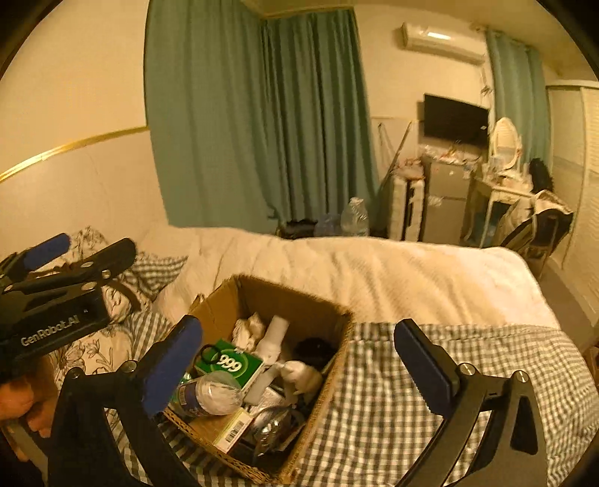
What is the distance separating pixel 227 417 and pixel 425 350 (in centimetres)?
28.4

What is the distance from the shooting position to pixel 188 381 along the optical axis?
0.857 ft

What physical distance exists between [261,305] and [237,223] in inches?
49.94

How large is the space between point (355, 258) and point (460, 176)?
1700 millimetres

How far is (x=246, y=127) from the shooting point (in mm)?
1587

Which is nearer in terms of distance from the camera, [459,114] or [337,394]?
[337,394]

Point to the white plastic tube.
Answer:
(275, 337)

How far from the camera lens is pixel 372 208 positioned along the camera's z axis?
7.367ft

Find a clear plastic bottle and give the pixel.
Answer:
[209, 397]

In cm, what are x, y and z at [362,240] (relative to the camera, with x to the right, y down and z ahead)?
(18.5, -3.1, 66.5)

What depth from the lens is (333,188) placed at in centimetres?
232.4

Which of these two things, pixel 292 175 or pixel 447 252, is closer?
pixel 447 252

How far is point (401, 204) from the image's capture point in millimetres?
1774

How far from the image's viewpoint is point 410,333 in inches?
3.74

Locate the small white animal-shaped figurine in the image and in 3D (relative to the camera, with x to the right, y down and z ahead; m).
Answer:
(301, 375), at (0.004, 0.194, 0.326)

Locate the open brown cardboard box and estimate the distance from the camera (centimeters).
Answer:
[330, 318], 37.8 centimeters

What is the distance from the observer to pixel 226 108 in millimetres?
1294

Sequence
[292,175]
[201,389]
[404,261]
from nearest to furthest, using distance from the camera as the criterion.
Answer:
1. [201,389]
2. [404,261]
3. [292,175]

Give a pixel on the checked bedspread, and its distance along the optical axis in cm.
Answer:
(380,399), 32.6 cm

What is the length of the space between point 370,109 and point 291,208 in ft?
4.48

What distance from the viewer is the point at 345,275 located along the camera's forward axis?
55.6cm

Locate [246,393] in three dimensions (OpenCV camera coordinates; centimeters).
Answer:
(-7.9, 21.3, 29.4)
